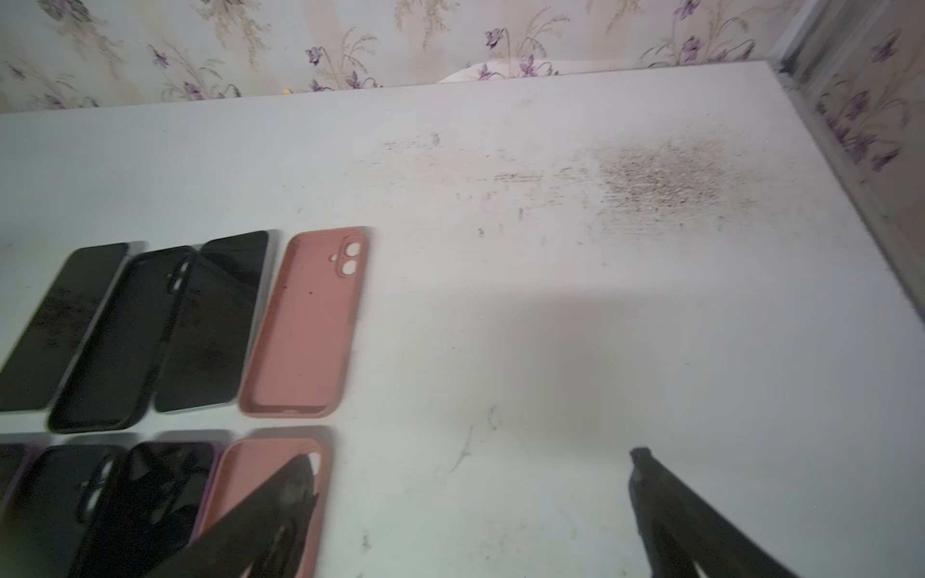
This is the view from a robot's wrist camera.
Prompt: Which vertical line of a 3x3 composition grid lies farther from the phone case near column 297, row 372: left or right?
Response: Right

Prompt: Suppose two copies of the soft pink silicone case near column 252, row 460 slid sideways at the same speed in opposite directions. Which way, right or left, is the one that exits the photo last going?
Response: Right

